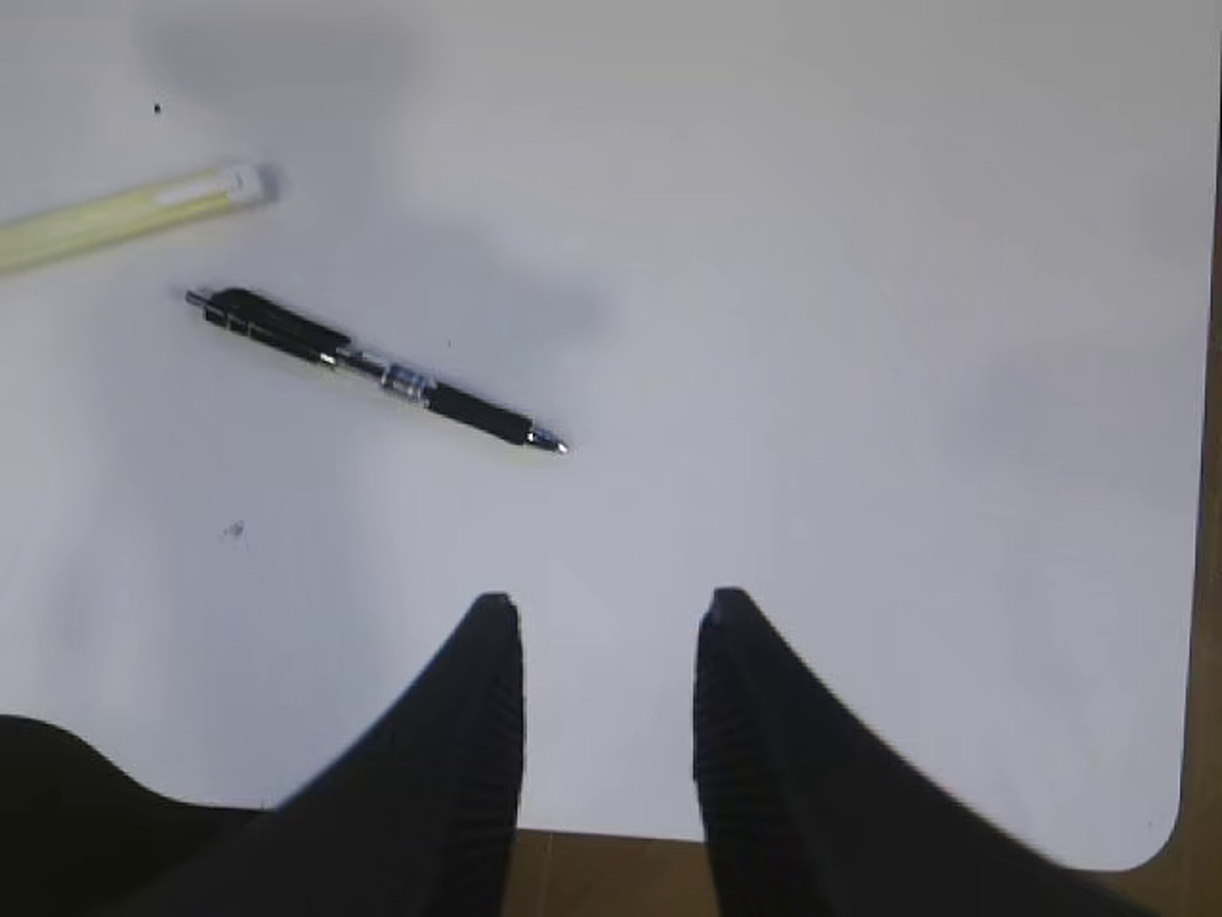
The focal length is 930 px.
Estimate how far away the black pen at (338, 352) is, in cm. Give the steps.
True size ≈ 14.6 cm
Opposite edges: (193, 292), (565, 447)
Size in the image = sqrt((565 - 193)^2 + (447 - 292)^2) = 403 px
Depth = focal length * true size / size in the image = 930 * 14.6 / 403 = 33.7 cm
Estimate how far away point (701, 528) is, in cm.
36.7
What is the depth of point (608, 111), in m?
0.375
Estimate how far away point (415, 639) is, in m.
0.346
